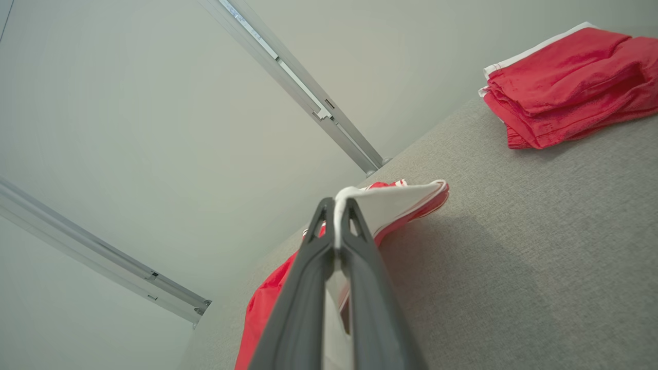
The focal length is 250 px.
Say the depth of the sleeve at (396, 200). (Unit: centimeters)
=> 14.5 cm
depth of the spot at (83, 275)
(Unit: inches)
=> 34.0 in
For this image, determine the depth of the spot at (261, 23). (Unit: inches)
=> 25.0 in
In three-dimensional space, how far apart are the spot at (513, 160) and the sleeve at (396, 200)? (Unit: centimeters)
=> 22.0 cm
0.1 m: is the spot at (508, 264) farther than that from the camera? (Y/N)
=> Y
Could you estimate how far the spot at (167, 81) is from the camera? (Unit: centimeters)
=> 70.9 cm
